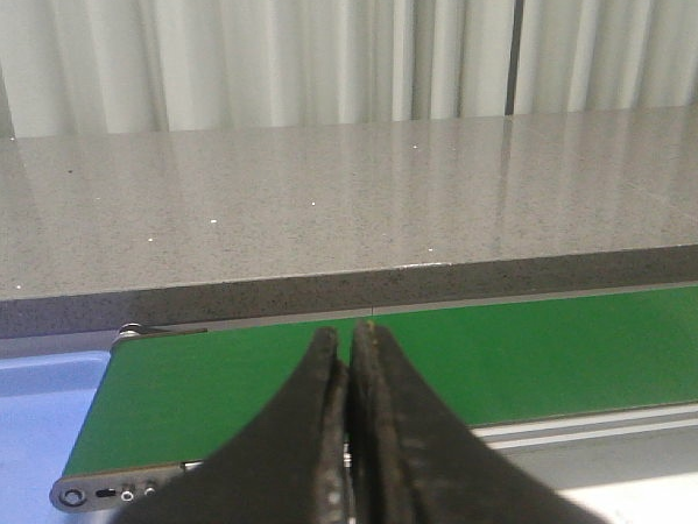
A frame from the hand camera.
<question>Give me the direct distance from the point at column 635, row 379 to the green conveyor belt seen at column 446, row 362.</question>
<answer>Around 0.139 metres.</answer>
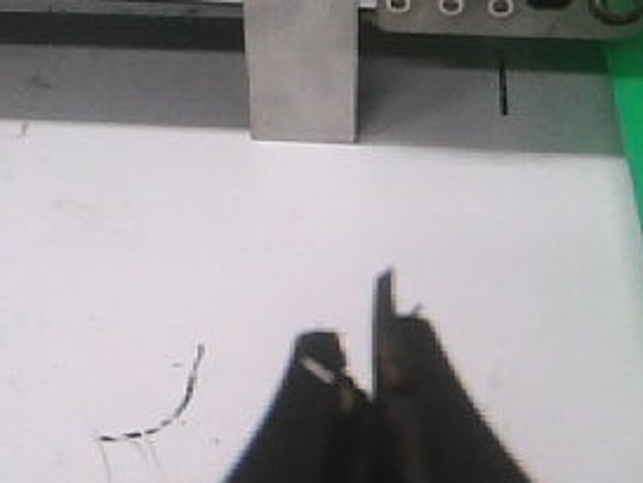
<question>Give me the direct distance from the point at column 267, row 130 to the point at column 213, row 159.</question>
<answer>Around 0.019 metres.</answer>
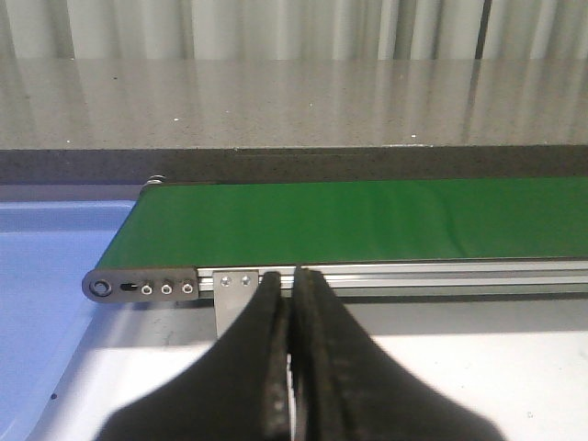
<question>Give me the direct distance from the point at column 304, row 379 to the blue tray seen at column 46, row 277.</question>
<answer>Around 0.421 metres.</answer>
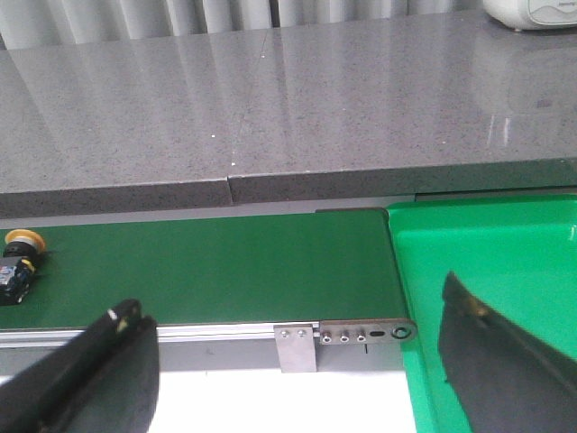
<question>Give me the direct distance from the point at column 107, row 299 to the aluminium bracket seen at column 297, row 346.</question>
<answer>Around 0.184 metres.</answer>
